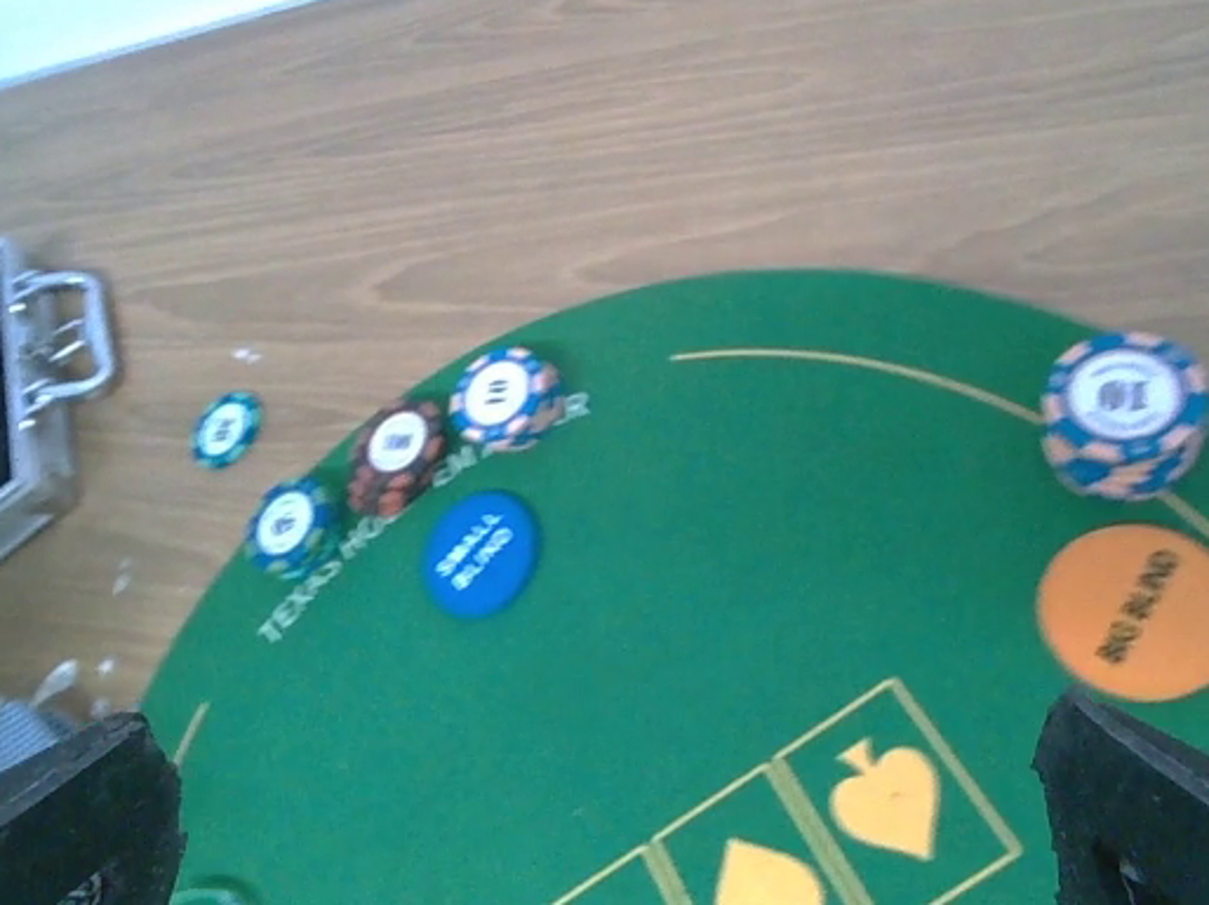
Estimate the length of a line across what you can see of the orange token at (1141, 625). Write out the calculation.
Actual size ≈ 4.8 cm
Edges: (1141, 525), (1141, 699)
Apparent size = 699 - 525 = 174 px
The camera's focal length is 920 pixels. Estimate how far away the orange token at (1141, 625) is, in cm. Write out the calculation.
Depth = focal length × actual size / apparent size = 920 × 4.8 / 174 = 25.4 cm
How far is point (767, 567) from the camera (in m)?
0.302
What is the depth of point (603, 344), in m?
0.369
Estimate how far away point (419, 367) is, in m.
0.408
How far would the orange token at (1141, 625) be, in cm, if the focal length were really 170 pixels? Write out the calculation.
Depth = focal length × actual size / apparent size = 170 × 4.8 / 174 = 4.7 cm
